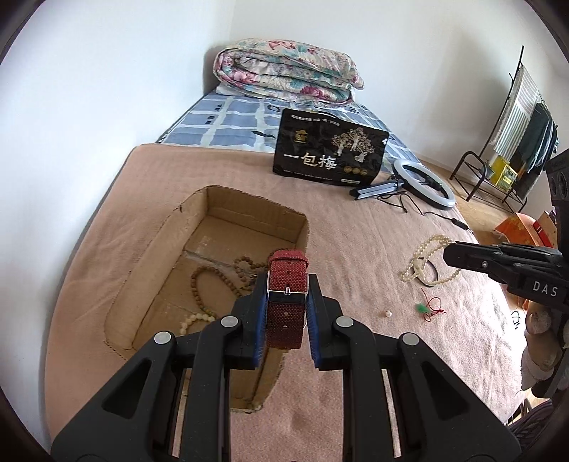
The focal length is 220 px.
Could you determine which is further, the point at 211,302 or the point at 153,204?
the point at 153,204

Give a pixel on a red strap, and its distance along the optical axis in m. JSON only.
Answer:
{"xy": [287, 284], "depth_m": 0.103}

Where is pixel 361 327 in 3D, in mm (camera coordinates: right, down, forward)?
(29, 40, 74)

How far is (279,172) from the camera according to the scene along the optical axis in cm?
47.4

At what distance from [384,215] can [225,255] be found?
350 millimetres

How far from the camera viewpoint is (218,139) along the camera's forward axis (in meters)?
0.563

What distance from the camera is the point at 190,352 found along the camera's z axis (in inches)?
2.58

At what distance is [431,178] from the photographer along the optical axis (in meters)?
0.663

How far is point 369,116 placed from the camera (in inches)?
45.54

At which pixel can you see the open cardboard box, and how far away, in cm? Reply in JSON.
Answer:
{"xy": [160, 245], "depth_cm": 24.0}

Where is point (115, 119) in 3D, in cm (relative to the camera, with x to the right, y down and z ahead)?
(-35.6, -21.9, 31.7)

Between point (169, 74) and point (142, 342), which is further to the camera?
point (169, 74)

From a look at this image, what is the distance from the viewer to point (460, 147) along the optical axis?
5.270 feet

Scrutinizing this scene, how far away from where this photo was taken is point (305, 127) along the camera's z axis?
15.92 inches

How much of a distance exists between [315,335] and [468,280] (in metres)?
0.505

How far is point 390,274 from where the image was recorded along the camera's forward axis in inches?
13.47

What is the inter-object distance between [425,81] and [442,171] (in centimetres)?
91.9

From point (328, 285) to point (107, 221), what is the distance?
38.7cm

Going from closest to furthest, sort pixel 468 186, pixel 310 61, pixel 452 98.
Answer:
1. pixel 310 61
2. pixel 452 98
3. pixel 468 186

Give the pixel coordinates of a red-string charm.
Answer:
(431,305)

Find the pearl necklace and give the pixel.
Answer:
(425, 256)
